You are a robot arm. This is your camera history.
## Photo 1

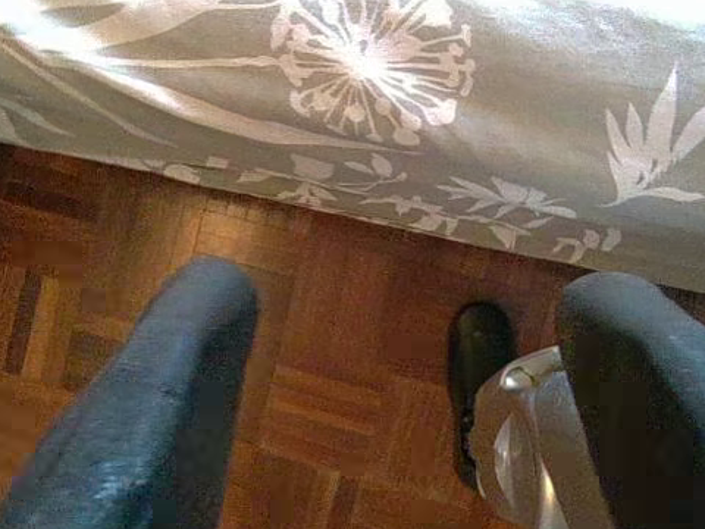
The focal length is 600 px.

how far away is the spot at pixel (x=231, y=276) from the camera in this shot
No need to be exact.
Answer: Roughly 9 cm
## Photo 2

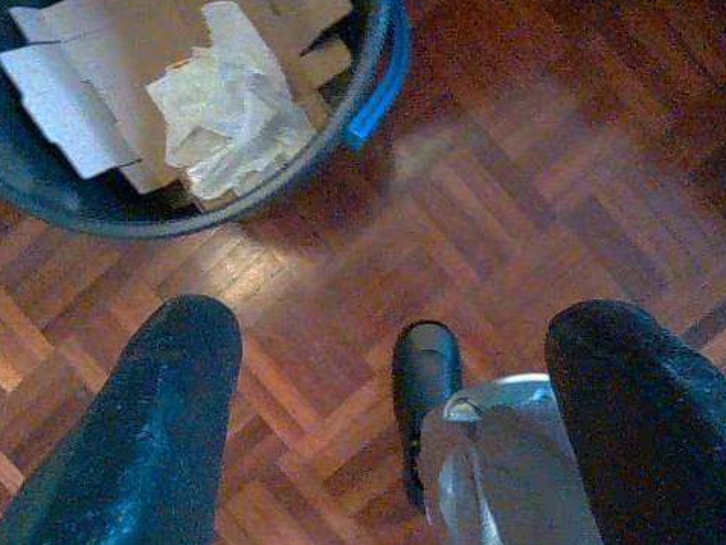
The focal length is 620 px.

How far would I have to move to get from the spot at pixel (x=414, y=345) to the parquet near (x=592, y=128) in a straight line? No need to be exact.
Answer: Roughly 29 cm
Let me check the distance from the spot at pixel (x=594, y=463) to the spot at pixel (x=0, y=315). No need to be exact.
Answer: Roughly 73 cm
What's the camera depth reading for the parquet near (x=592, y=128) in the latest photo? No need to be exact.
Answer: Roughly 63 cm
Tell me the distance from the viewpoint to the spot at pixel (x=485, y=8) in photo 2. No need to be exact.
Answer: Roughly 64 cm
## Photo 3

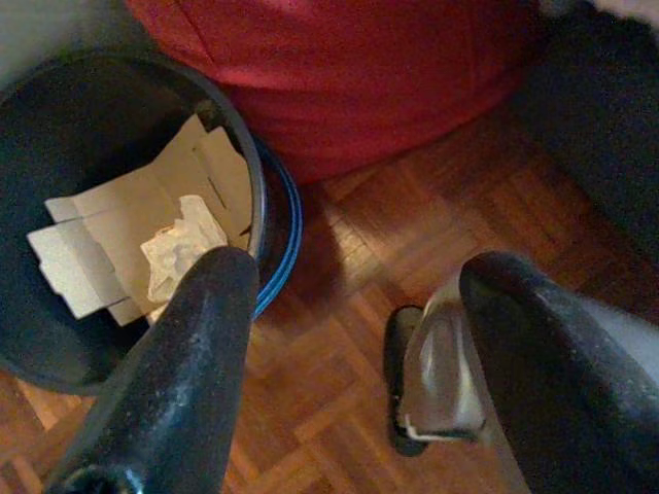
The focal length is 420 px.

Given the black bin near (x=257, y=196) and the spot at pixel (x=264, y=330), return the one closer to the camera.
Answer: The black bin near (x=257, y=196)
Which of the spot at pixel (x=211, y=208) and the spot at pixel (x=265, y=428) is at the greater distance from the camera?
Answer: The spot at pixel (x=265, y=428)
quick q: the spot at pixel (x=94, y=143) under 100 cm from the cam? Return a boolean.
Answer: True
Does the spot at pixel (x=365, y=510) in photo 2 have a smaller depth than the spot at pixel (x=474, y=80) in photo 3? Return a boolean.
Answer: False
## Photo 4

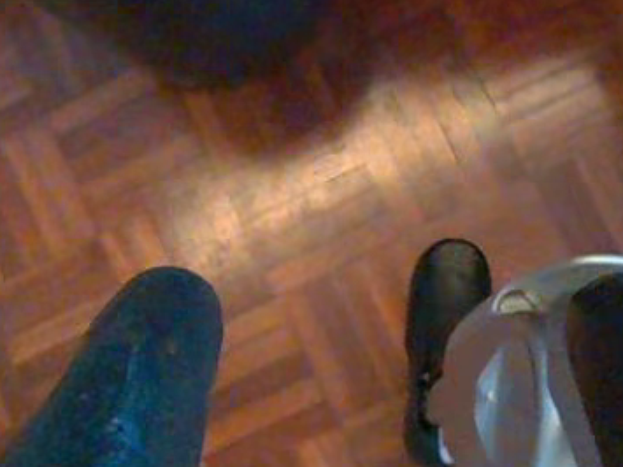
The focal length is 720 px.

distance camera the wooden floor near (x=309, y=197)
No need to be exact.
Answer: Roughly 64 cm
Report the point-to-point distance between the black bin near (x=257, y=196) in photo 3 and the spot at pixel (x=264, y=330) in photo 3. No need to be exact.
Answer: Roughly 32 cm
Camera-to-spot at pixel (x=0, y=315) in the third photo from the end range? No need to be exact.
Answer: Roughly 67 cm
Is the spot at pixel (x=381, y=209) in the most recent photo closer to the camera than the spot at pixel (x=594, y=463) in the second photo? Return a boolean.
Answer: False
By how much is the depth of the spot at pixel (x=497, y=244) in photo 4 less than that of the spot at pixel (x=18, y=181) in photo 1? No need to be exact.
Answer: 10 cm
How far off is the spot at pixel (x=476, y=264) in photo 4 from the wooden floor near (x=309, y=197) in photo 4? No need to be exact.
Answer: Roughly 16 cm
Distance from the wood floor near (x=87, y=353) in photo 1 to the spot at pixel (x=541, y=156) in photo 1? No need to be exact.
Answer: Roughly 63 cm
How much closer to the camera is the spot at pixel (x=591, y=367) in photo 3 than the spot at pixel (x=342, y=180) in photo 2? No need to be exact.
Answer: 59 cm
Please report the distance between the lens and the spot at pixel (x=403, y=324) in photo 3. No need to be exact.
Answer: Roughly 57 cm
